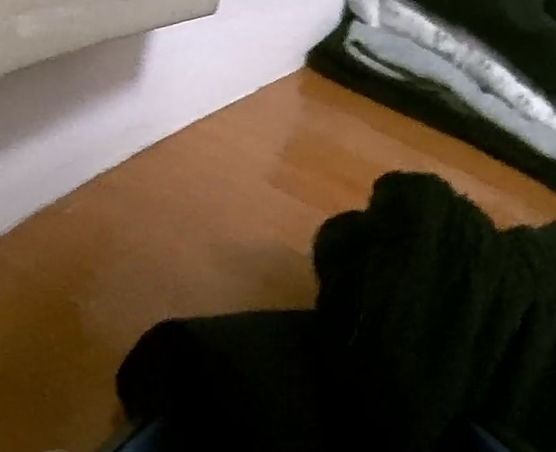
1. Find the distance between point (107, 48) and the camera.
23.0 centimetres
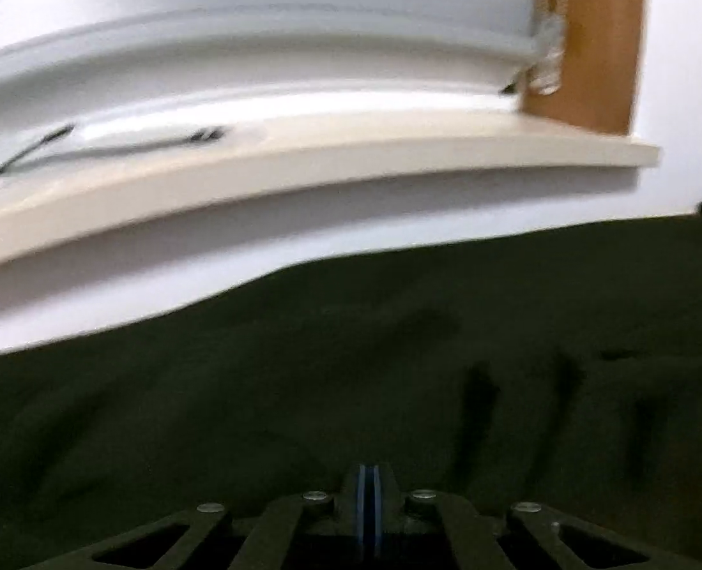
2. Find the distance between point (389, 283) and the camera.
32.4 centimetres
